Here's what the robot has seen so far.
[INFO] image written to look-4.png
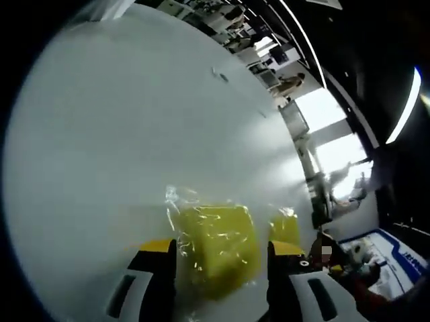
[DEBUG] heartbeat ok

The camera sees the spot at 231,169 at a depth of 22.9 cm.
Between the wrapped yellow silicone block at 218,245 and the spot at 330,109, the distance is 436.9 cm.
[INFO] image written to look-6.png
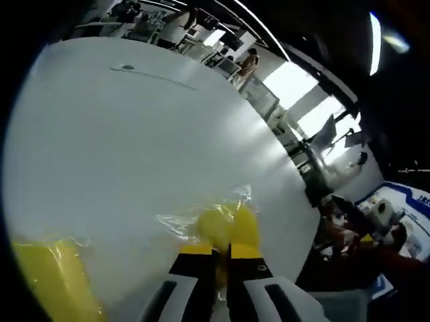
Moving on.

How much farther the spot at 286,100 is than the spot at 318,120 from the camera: 46.8 cm.
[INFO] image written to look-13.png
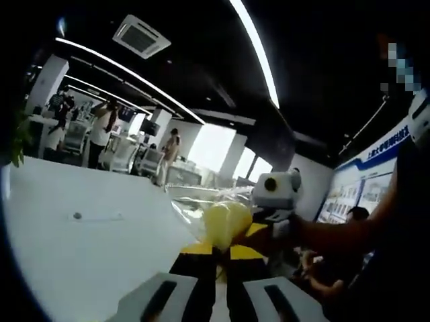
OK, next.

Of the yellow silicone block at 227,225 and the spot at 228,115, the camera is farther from the spot at 228,115.
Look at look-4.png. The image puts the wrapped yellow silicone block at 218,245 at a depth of 11.8 cm.
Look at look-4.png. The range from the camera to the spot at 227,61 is 46.1 cm.
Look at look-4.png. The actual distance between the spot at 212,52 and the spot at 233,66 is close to 13.7 cm.
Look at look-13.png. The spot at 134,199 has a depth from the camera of 67.0 cm.
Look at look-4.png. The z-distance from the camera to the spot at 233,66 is 49.5 cm.
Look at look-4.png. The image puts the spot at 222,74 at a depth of 36.1 cm.
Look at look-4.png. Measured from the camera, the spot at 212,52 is 39.0 cm away.
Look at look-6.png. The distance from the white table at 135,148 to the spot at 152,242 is 11.8 cm.
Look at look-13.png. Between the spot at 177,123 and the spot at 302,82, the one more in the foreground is the spot at 302,82.
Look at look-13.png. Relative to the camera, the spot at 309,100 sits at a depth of 176.5 cm.
